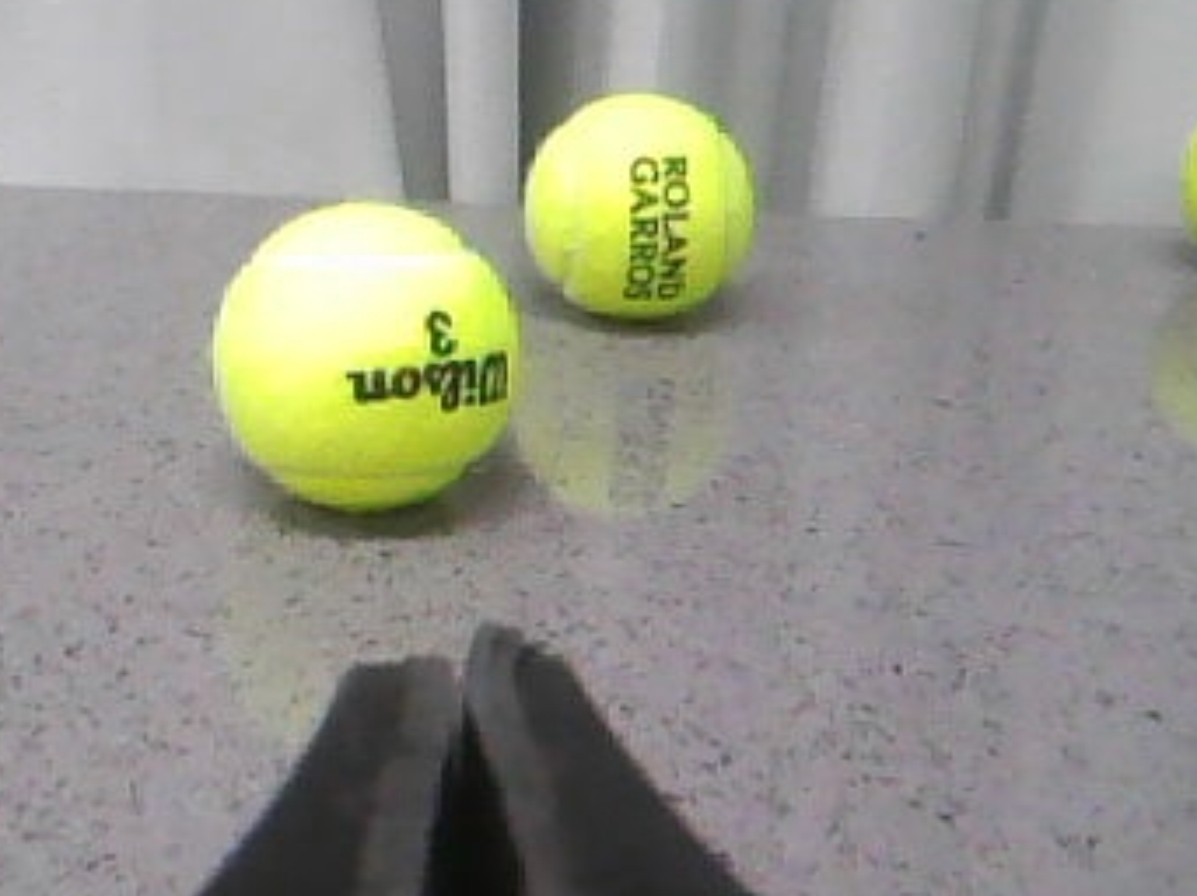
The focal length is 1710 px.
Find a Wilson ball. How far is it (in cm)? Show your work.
Pixel: (369, 330)
Edge pixels: (256, 466), (471, 251)
Size in pixels = √((471 − 256)² + (466 − 251)²) = 304 px
Actual size ≈ 6.5 cm
Depth = focal length × actual size / size in pixels = 1710 × 6.5 / 304 = 36.6 cm
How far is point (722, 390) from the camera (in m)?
0.467
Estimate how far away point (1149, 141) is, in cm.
64.8
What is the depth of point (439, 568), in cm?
36.0
